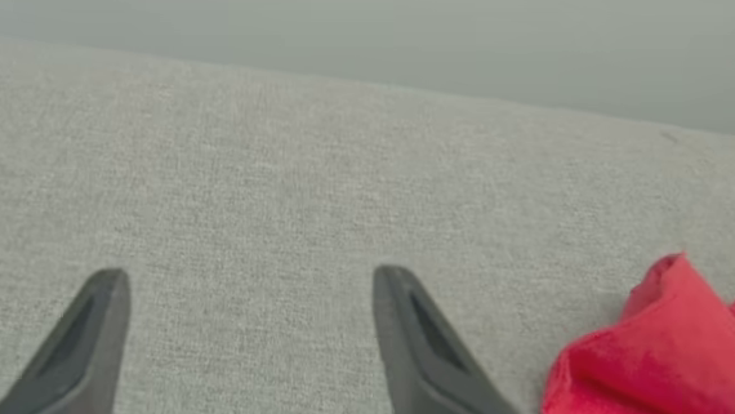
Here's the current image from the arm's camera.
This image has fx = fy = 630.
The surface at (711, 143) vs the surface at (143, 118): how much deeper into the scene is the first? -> 146 mm
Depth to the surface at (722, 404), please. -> 235 mm
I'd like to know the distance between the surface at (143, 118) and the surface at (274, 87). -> 95 mm
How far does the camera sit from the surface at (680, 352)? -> 235 mm
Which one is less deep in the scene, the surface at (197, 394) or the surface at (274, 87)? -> The surface at (197, 394)
